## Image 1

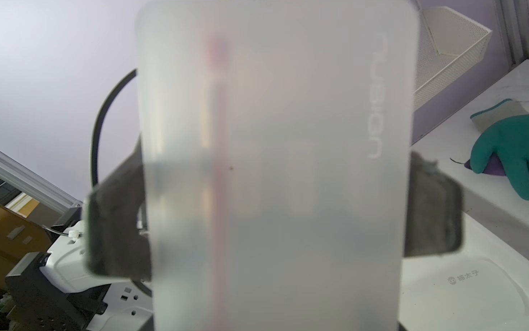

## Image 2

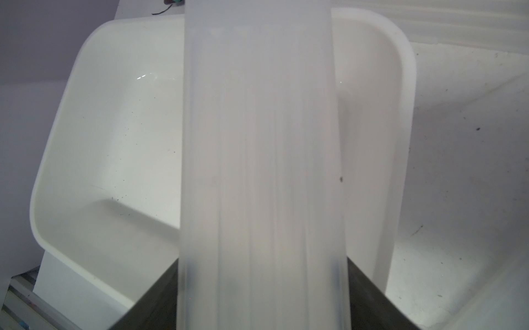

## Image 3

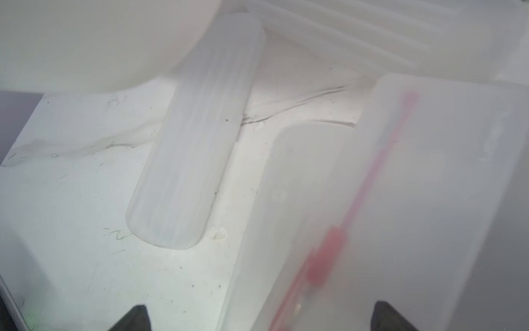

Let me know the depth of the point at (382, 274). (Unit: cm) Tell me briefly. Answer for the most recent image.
Looks like 11.8 centimetres.
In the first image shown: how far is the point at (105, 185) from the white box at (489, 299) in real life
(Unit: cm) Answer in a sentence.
That's roughly 43.3 centimetres.
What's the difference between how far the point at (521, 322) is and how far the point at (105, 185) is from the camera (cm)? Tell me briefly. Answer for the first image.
20.8 centimetres farther.
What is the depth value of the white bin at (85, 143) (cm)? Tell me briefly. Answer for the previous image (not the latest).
Around 24.8 centimetres.
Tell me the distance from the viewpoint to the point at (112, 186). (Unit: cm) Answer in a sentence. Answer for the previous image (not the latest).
The depth is 26.9 centimetres.
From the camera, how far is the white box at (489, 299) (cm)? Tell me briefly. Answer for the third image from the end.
Approximately 29.9 centimetres.
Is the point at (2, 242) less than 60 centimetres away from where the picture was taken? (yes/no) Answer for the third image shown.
Yes.
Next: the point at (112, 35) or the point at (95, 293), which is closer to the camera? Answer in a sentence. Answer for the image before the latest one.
It looks like the point at (112, 35) is nearer.
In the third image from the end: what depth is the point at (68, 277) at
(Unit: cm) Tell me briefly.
Looks like 26.2 centimetres.
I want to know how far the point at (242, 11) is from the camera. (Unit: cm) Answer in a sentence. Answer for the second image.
The point at (242, 11) sits about 8.9 centimetres away.
